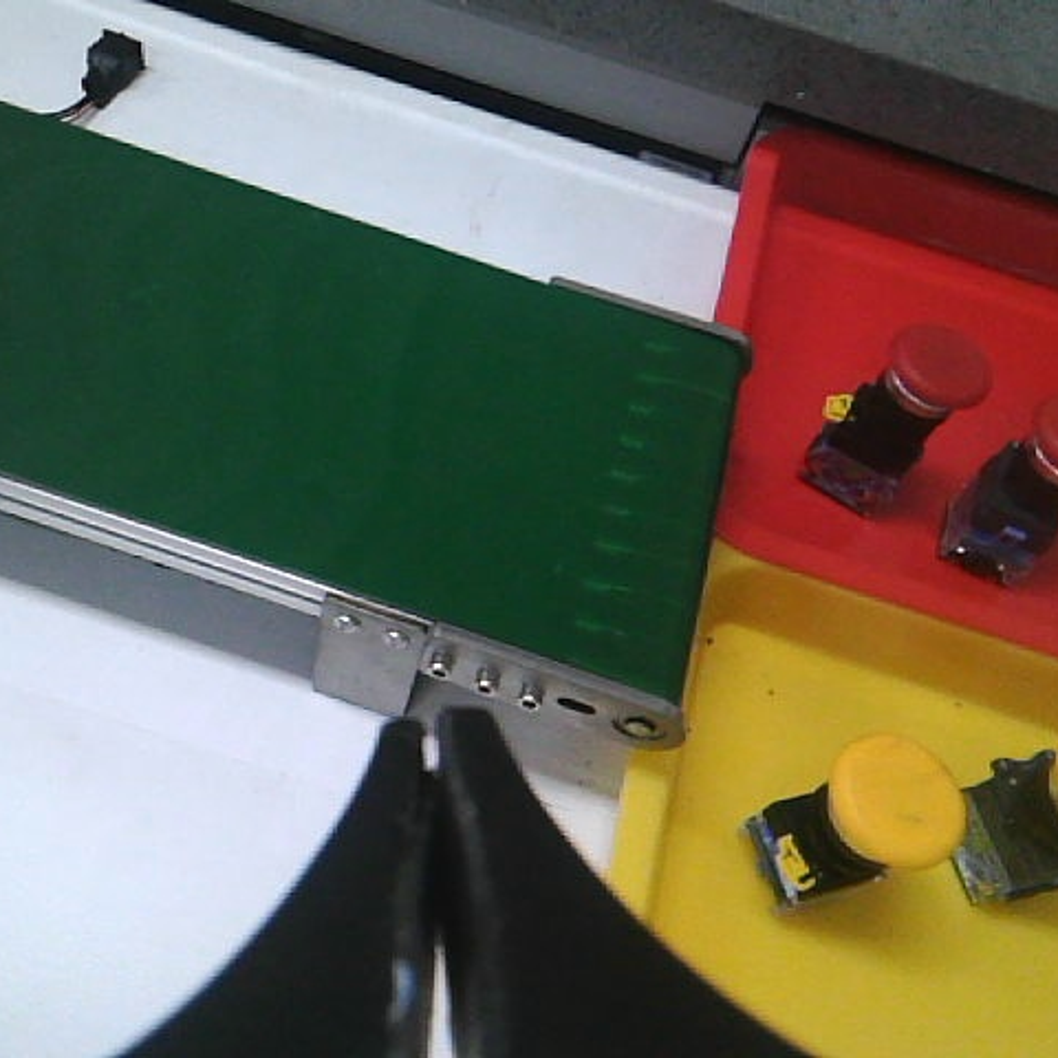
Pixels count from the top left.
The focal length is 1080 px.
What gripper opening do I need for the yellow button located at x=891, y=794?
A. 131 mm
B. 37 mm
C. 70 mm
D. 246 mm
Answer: B.
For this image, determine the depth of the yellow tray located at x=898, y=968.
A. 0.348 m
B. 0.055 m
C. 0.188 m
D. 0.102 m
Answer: A.
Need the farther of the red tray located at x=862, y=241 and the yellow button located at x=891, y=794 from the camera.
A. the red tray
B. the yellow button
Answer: A.
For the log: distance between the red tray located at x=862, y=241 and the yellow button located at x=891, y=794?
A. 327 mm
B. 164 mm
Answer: A.
